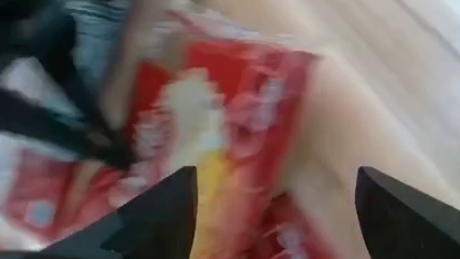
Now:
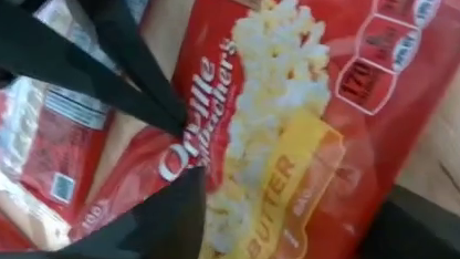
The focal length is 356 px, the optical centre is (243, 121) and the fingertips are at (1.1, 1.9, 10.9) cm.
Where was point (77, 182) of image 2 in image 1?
[52, 210]
